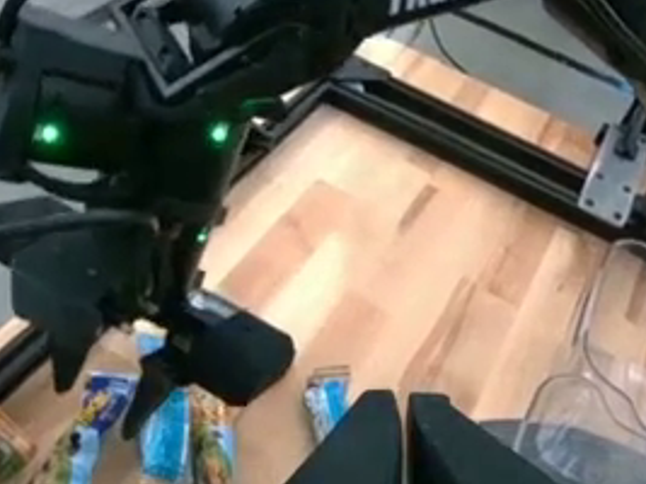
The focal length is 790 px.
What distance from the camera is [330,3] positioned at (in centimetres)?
36.8

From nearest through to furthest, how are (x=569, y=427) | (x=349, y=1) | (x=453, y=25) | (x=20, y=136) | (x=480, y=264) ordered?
(x=20, y=136) → (x=349, y=1) → (x=569, y=427) → (x=480, y=264) → (x=453, y=25)

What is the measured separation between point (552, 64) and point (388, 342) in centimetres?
245.9

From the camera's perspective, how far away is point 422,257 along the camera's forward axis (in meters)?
0.693

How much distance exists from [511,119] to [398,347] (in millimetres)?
382

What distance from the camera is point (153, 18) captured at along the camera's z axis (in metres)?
0.378

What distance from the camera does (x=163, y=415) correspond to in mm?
496

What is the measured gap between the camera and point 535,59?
283.4cm

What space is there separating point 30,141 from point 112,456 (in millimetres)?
238

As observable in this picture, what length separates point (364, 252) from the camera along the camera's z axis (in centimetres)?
68.2

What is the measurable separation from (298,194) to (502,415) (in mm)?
269

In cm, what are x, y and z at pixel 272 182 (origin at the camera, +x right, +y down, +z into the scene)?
(-4.6, -5.3, 72.1)

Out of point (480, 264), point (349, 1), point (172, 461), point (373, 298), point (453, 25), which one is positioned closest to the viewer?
point (349, 1)

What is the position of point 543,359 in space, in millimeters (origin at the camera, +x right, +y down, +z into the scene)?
(181, 97, 638)

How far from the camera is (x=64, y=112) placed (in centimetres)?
34.0

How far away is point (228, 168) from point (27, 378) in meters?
0.230

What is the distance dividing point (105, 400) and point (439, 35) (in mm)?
2533

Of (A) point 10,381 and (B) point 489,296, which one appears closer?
(A) point 10,381

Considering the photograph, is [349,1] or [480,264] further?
[480,264]

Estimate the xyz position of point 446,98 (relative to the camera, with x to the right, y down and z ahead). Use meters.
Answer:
(0.138, -0.160, 0.884)

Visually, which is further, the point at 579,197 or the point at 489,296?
the point at 579,197

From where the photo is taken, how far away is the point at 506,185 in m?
0.795

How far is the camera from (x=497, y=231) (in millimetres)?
745
